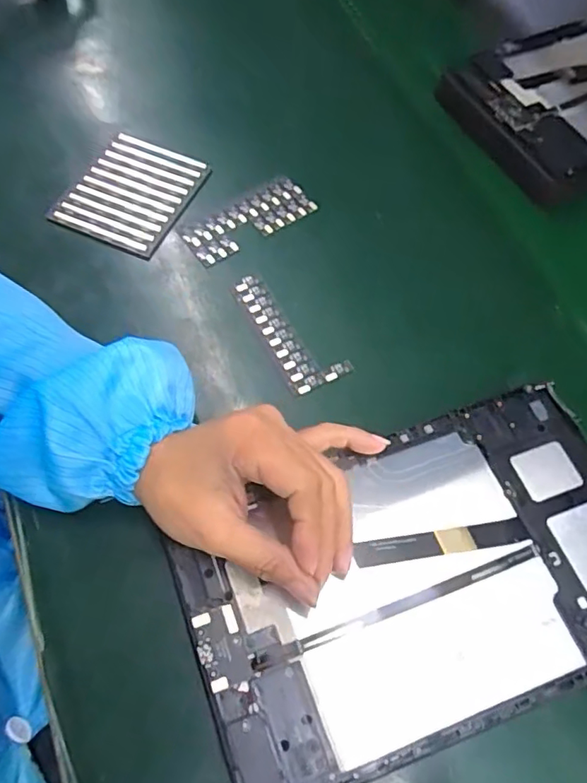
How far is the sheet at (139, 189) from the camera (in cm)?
42.9
